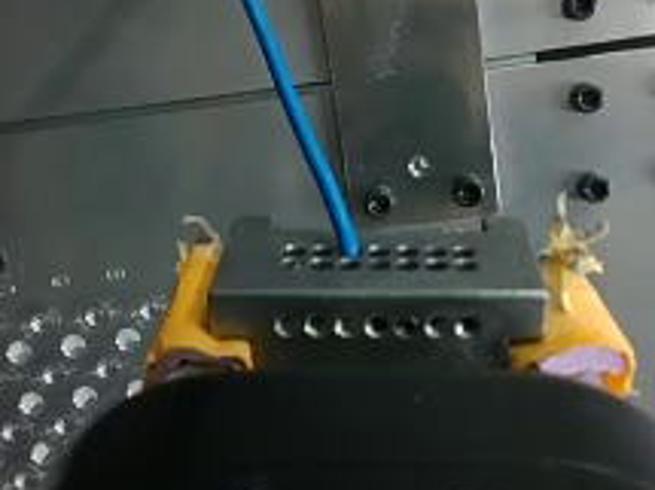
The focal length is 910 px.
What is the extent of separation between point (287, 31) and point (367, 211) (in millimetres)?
65

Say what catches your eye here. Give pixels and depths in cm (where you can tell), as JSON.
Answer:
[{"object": "blue cable", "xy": [272, 44]}, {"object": "grey multi-hole connector", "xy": [370, 257]}, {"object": "bolted metal plate", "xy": [403, 59], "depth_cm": 29.8}]

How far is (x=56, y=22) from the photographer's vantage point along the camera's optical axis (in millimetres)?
311

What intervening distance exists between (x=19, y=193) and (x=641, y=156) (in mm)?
214

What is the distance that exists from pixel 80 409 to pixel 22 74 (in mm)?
123

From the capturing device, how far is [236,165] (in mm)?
317

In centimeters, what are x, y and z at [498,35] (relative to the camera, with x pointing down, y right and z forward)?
(-6.9, 5.6, 29.8)

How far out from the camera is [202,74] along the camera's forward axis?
0.310 metres

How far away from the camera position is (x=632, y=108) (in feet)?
0.985

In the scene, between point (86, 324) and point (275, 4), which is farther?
point (86, 324)

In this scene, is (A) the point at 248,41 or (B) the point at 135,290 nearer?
(A) the point at 248,41

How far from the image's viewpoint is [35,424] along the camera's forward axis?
349 mm

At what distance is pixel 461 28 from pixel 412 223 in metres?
0.067

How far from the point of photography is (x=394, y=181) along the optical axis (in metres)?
0.309

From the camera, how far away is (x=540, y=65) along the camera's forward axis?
0.983 ft

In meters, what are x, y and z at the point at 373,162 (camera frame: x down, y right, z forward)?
(-0.028, 0.015, 0.308)

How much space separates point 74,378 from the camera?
0.343 m
